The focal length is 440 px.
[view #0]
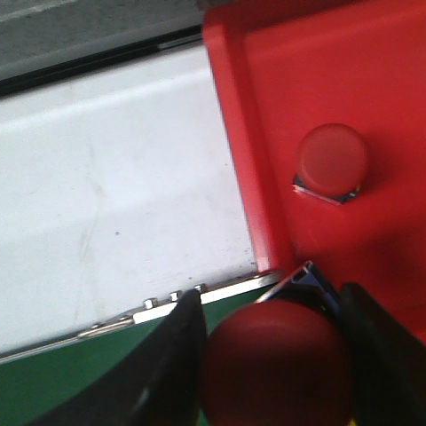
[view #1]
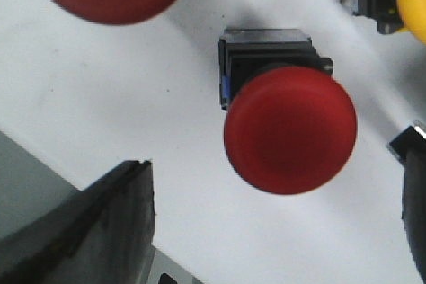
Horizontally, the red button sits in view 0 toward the right.
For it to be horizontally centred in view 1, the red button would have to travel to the left.
